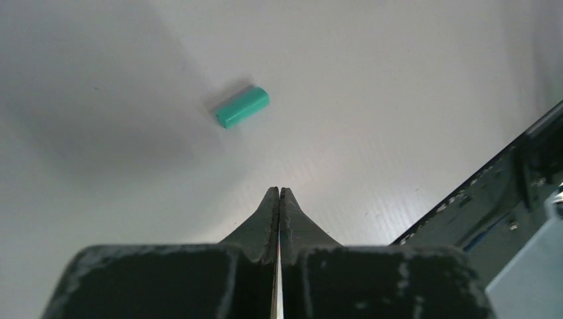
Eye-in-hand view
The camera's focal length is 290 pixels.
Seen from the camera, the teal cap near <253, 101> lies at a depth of 6.7 inches.
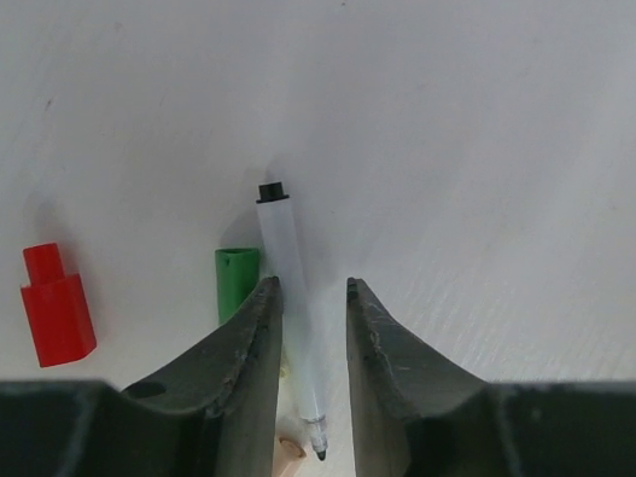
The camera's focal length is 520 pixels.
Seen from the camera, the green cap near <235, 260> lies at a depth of 5.8 inches.
